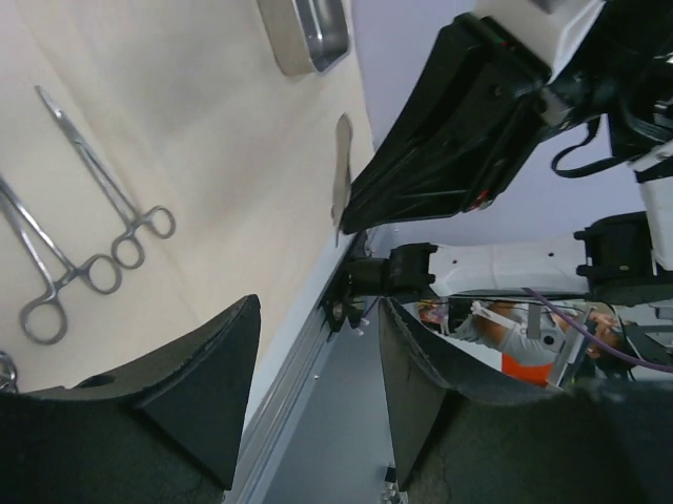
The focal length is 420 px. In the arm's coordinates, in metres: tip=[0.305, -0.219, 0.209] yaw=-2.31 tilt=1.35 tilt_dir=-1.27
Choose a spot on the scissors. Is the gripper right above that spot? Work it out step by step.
Scissors: at (129, 214)
Where the gripper would land: (13, 300)
Error right in the image ~ 0.068 m
Error up in the image ~ 0.062 m
Image right, in the arm's axes = (cos(yaw), sin(yaw)) = (cos(-2.31), sin(-2.31)) = (-0.674, -0.739)
Image up, in the arm's axes = (-sin(yaw), cos(yaw)) = (0.739, -0.674)
Move = error right * image right + error up * image up = 0.068 * (-0.674, -0.739) + 0.062 * (0.739, -0.674) = (0.000, -0.092) m
Goal = tip + move = (0.305, -0.219) + (0.000, -0.092) = (0.305, -0.311) m
Distance to move = sqrt(0.000**2 + (-0.092)**2) = 0.092 m
Lined up (within 0.02 m)? 0.092 >= 0.02, so no
